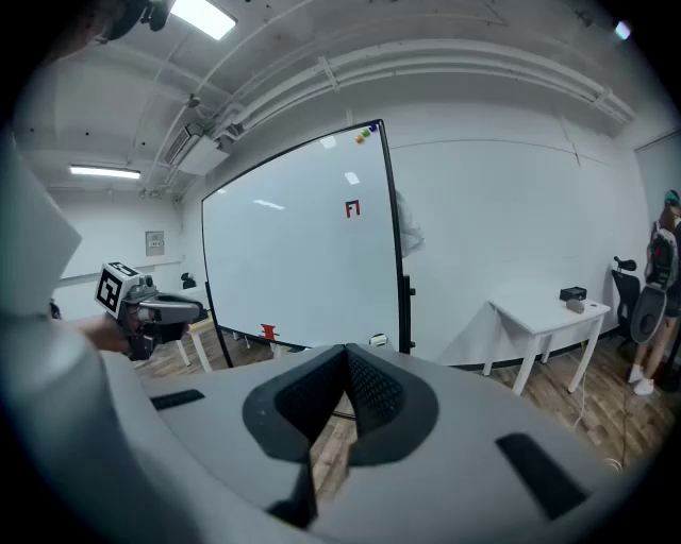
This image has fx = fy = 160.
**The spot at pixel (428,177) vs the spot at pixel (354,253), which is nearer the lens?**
the spot at pixel (354,253)

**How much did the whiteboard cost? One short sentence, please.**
I can't tell from the photo what the whiteboard cost.

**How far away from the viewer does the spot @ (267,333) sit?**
0.764 metres

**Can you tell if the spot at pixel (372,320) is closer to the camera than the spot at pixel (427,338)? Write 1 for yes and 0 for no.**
1

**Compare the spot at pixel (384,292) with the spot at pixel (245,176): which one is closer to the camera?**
the spot at pixel (384,292)

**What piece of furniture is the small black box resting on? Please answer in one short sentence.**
The small black box is resting on a white table.

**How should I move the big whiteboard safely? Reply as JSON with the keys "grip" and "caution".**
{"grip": "Hold it by the frame with both hands, ideally with a helper", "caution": "Move it slowly, keep it upright and check that the floor is clear"}

